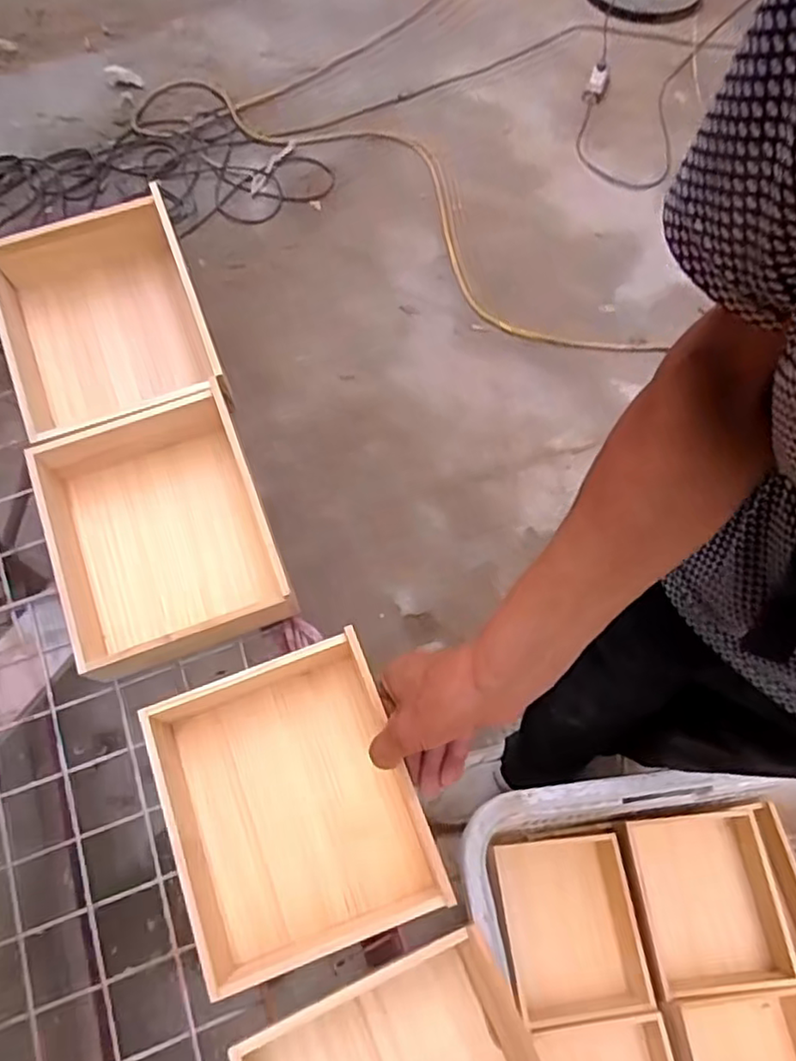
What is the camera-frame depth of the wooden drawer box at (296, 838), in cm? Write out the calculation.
Edge pixels: (229, 676), (334, 954)
Physical size across the line of sight ≈ 24.8 cm
Apparent size = √((334 - 229)² + (954 - 676)²) = 297 px
Focal length ≈ 650 px
Depth = focal length · physical size / apparent size = 650 · 24.8 / 297 = 54.3 cm
